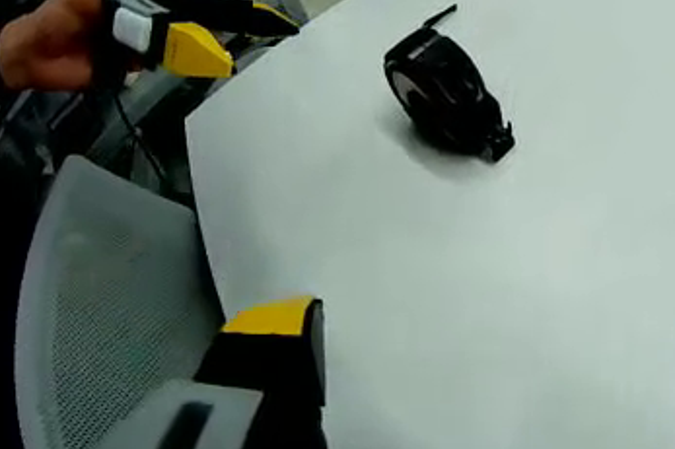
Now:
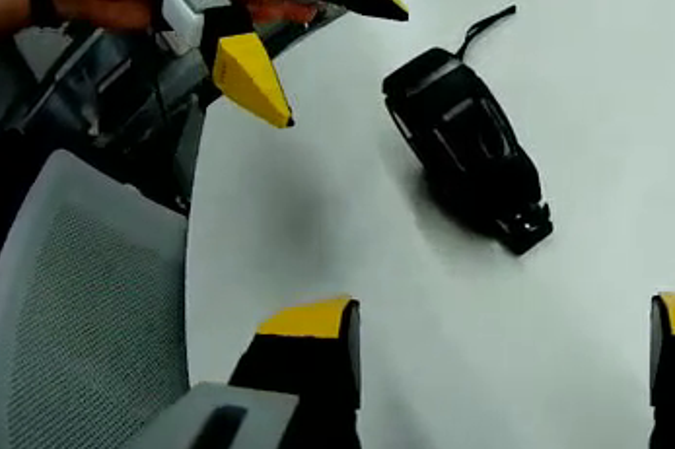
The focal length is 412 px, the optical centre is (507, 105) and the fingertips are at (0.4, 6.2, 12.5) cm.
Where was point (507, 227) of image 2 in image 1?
[486, 143]
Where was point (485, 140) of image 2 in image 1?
[468, 79]
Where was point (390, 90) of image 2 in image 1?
[392, 59]
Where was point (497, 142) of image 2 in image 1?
[474, 87]
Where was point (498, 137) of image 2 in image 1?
[474, 80]
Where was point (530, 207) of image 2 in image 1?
[497, 128]
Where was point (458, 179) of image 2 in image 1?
[450, 112]
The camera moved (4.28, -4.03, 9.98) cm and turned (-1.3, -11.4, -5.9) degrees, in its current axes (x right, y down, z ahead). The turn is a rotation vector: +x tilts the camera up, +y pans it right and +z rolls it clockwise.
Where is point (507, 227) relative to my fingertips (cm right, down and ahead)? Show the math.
Match in image 1: (486, 143)
Lens distortion: small
Corrected for the turn = (486, 143) rotated by (1.3, 11.4, 5.9) degrees = (565, 136)
Shift in y = 136 − 227 = -91 px
Pixels from centre = 136 − 105 = 31 px
Depth = (focal length × move down − pixels from centre × move ahead) ÷ shift = (412 × (-4.03) − 31 × 9.98) ÷ (-91) = (-1660.36 − 309.38) ÷ (-91) = -1969.74 ÷ (-91) = 21.6 cm
Right of the camera ≈ 0.0 cm
Down from the camera ≈ 6.6 cm
Offset = (right, down, depth) − fingertips = (0.0, 6.6, 21.6) − (0.4, 6.2, 12.5) = (-0.4, 0.4, 9.1) cm
Between the fingers? no
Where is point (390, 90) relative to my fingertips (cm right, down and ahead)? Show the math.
Match in image 1: (392, 59)
Lens distortion: small
Corrected for the turn = (392, 59) rotated by (1.3, 11.4, 5.9) degrees = (482, 44)
Shift in x = 482 − 390 = 92 px
Pixels from centre = 482 − 507 = -25 px
Depth = (focal length × move right − pixels from centre × move ahead) ÷ shift = (412 × 4.28 − (-25) × 9.98) ÷ 92 = (1763.36 − (-249.5)) ÷ 92 = 2012.86 ÷ 92 = 21.9 cm
Right of the camera ≈ -6.4 cm
Down from the camera ≈ -0.8 cm
Offset = (right, down, depth) − fingertips = (-6.4, -0.8, 21.9) − (0.4, 6.2, 12.5) = (-6.8, -7.0, 9.4) cm
Between the fingers? no
